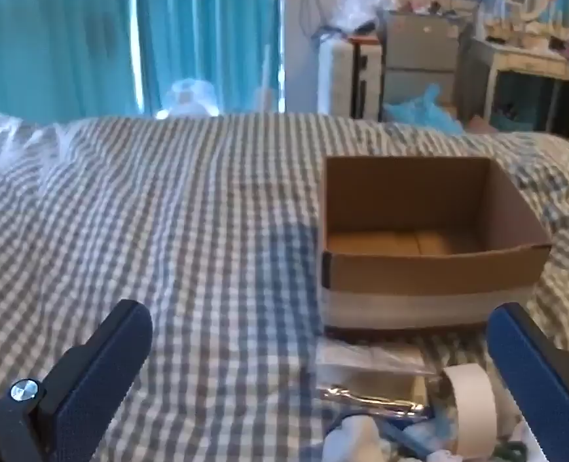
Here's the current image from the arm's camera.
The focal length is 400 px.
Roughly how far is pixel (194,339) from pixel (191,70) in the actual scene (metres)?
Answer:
2.25 m
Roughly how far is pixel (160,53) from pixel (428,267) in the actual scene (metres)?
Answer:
2.35 m
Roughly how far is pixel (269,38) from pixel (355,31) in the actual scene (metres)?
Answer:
0.63 m
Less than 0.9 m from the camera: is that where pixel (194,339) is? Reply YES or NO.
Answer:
YES
